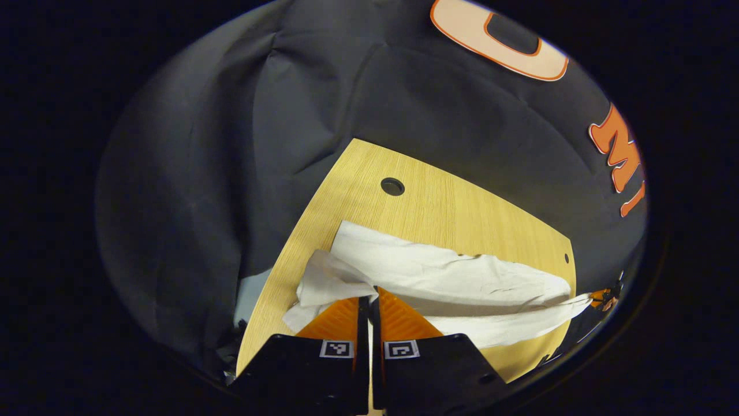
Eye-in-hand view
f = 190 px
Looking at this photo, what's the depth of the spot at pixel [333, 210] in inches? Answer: around 13.2 inches
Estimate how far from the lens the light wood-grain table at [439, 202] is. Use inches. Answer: around 16.8 inches
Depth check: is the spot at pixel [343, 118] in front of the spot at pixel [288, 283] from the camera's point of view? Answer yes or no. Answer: no
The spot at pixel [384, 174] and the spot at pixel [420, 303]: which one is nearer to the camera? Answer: the spot at pixel [420, 303]
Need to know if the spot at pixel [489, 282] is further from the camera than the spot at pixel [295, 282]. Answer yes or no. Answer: yes
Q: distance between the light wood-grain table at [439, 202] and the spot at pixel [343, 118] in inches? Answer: around 12.8 inches
